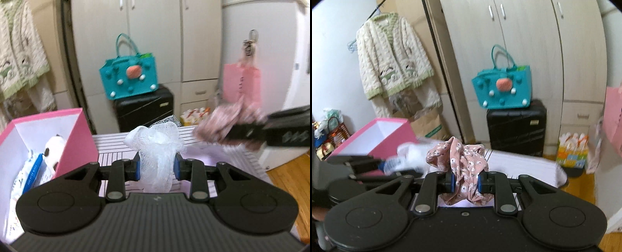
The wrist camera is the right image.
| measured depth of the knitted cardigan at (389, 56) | 77.4 centimetres |
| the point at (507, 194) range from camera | 7.3 centimetres |
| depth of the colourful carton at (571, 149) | 77.4 centimetres |
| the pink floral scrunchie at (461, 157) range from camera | 12.8 centimetres |
